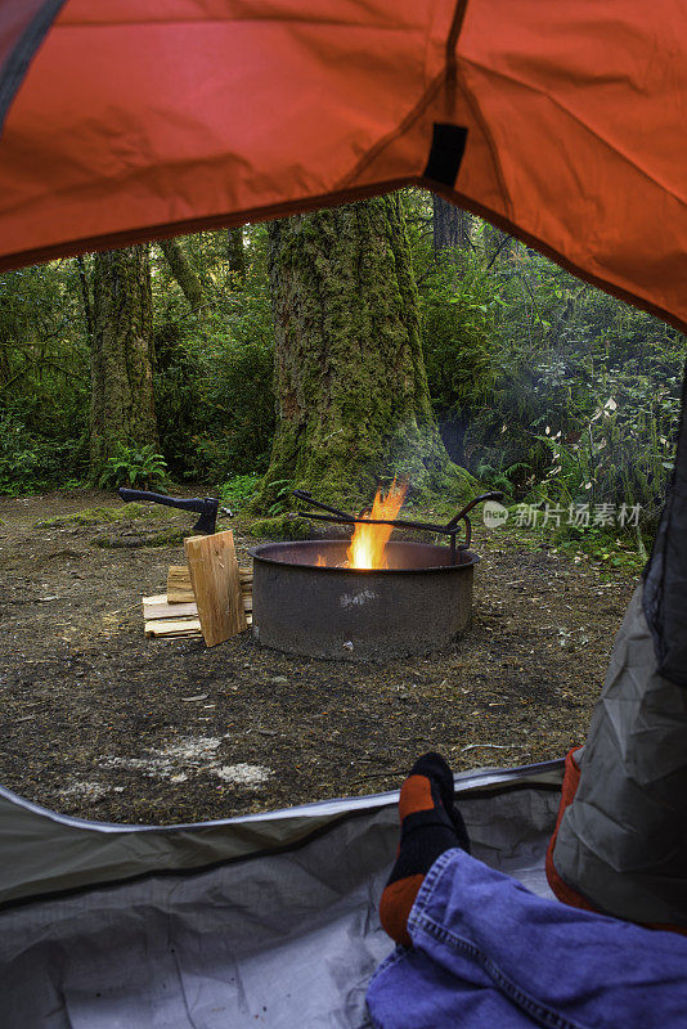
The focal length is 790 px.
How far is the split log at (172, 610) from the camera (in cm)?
402.1
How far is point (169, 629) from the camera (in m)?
3.859
